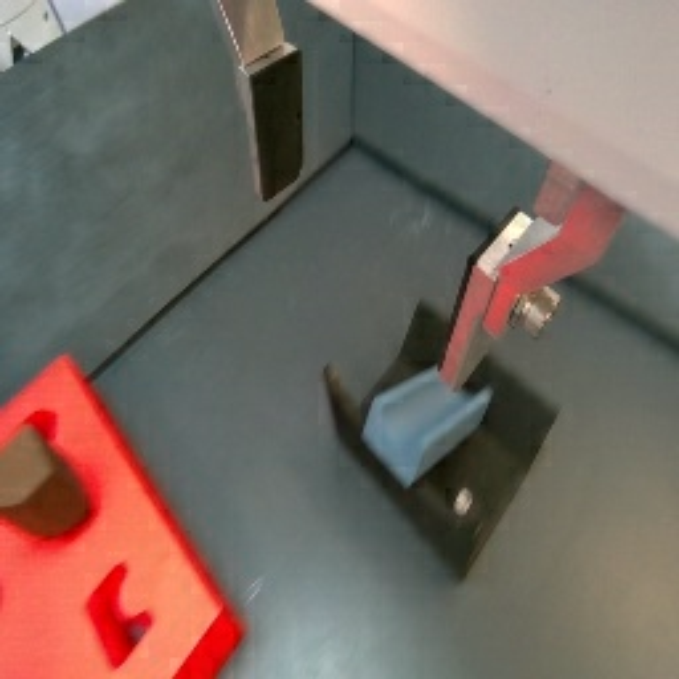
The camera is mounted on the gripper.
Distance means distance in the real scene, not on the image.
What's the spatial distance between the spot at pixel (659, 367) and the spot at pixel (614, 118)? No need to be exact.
About 34 cm, straight-line.
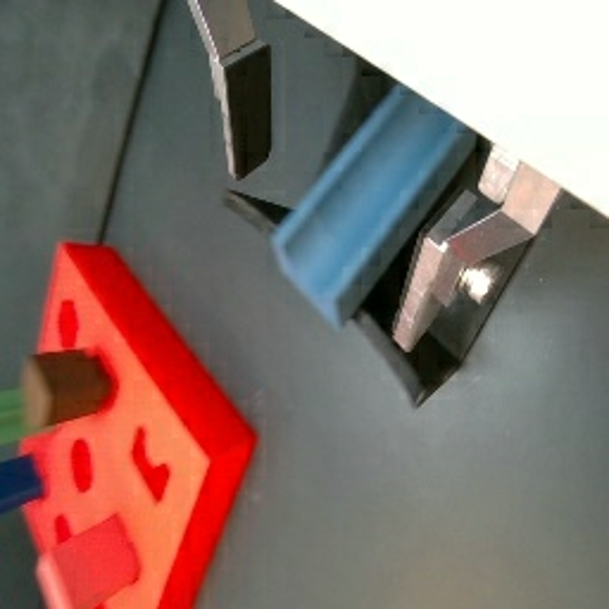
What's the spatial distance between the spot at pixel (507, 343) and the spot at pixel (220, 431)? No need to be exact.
About 19 cm, straight-line.
